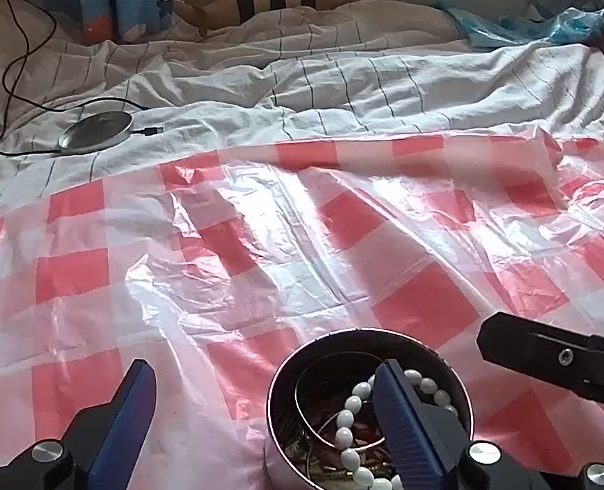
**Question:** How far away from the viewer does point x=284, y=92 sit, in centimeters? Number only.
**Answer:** 60.5

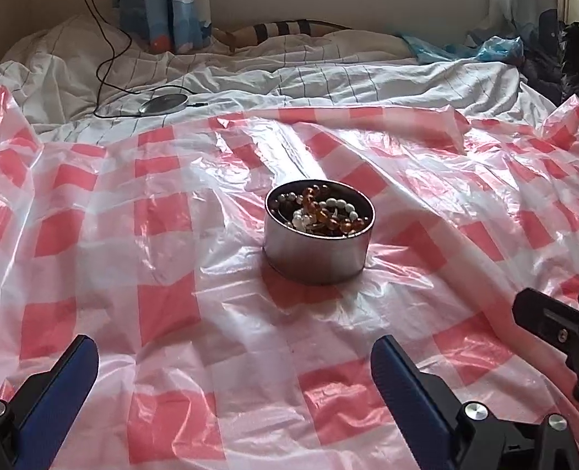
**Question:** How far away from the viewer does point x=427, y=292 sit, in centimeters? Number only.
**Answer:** 27.3

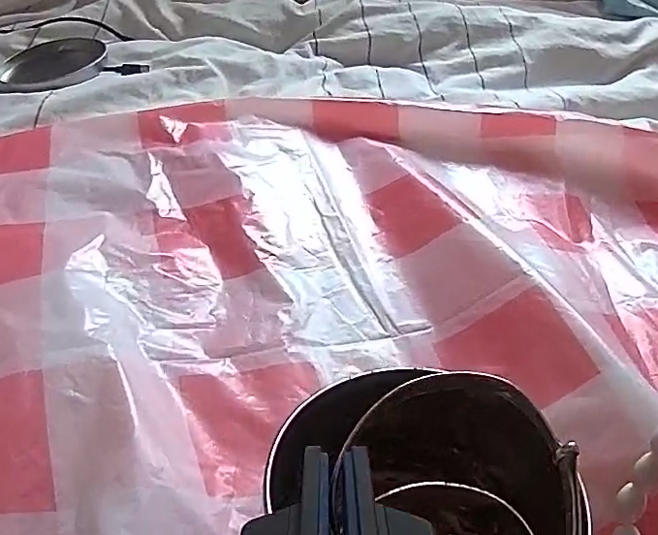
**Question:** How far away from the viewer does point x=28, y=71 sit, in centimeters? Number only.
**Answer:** 45.1

